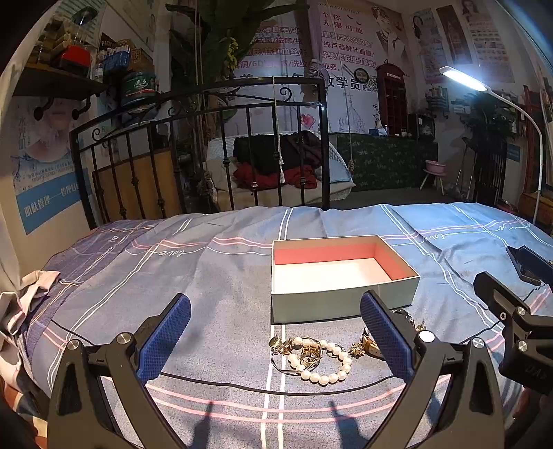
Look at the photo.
### For this image, determine the depth of point x=310, y=75. Use mm. Just the number.
2019

### Give a pixel on an open box, and its distance along the optical axis in mm.
x=342, y=273, 350 millimeters

### Check whether point x=263, y=371 lies at a greater depth than the bed at x=224, y=269. Answer yes or no.
no

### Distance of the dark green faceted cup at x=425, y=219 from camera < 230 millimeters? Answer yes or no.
not found

### Kindly provide the distance between point x=390, y=218 and point x=219, y=341. Use mm. Just the number.
521

